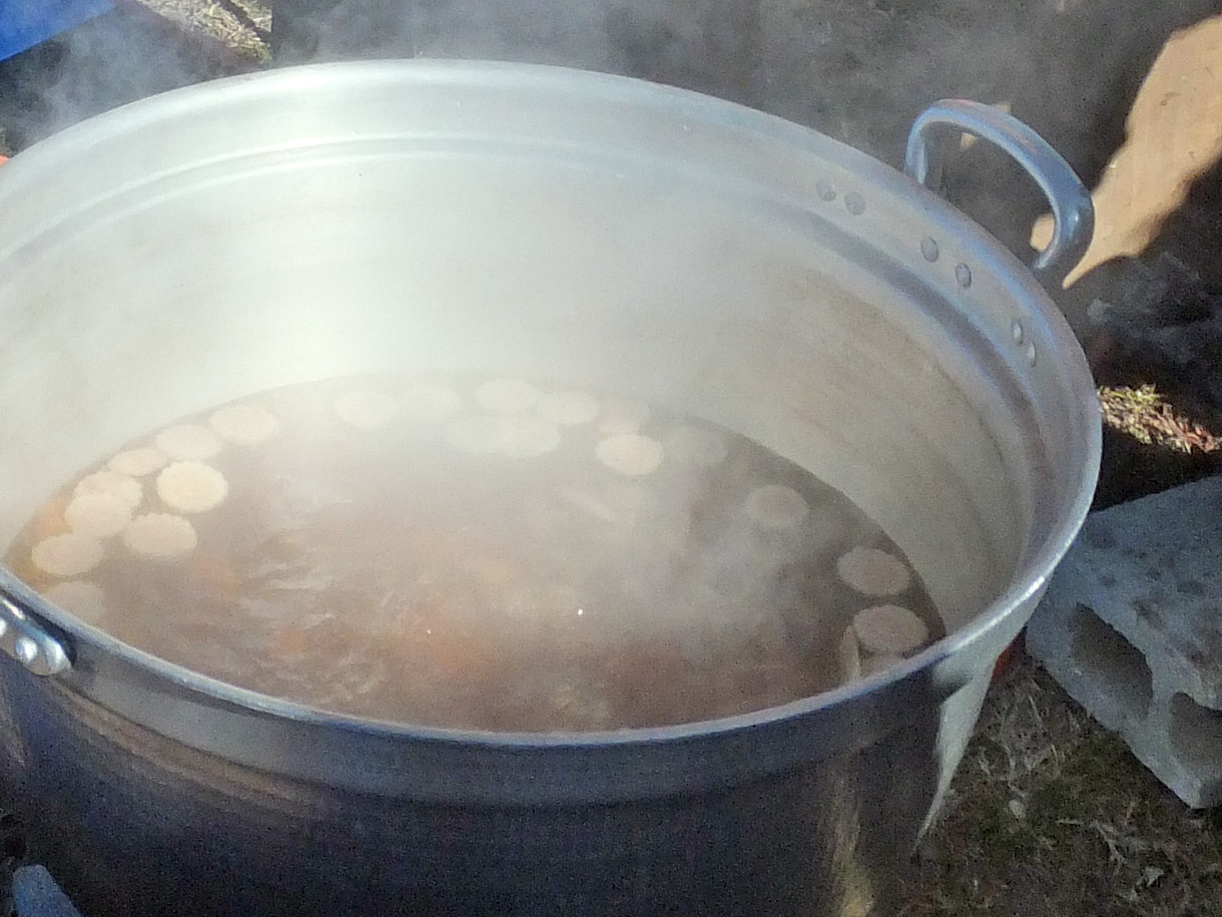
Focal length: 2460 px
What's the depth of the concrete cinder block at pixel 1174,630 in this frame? Roughly 143.2 cm from the viewpoint.
